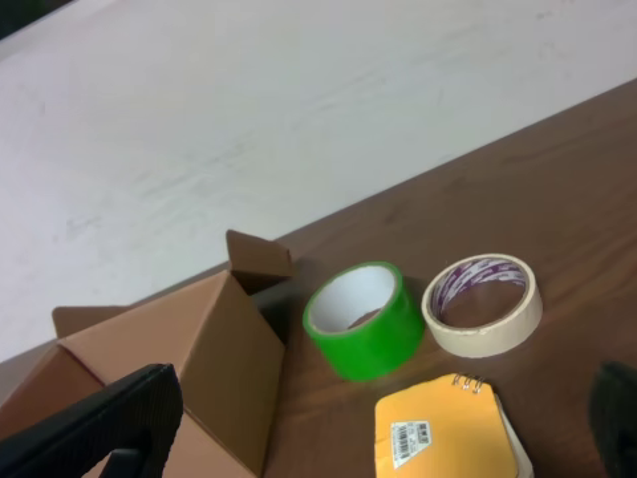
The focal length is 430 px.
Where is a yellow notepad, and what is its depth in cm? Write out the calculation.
Location: (445, 429)
Edge pixels: (374, 425), (510, 425)
Span in pixels = 510 - 374 = 136 px
Actual span ~ 8.6 cm
Distance from the camera = focal length * actual span / span in pixels = 430 * 8.6 / 136 = 27.2 cm
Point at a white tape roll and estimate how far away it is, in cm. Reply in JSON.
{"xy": [483, 304], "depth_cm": 35.3}
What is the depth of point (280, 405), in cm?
35.2
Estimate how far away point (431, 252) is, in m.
0.444
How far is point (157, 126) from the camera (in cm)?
54.9
